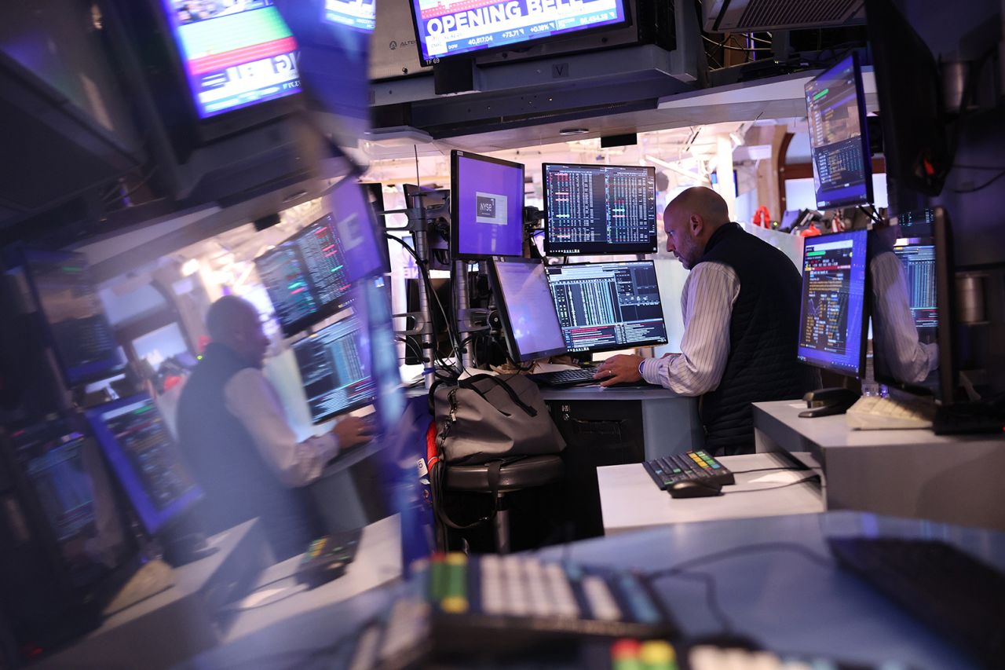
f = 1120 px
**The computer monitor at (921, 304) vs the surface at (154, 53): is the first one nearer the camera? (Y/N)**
N

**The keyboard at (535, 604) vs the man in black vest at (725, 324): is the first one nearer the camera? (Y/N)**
Y

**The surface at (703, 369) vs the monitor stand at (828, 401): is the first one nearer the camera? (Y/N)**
N

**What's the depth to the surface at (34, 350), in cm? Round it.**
141 centimetres

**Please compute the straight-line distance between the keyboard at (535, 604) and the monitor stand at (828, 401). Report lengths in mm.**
1419 millimetres

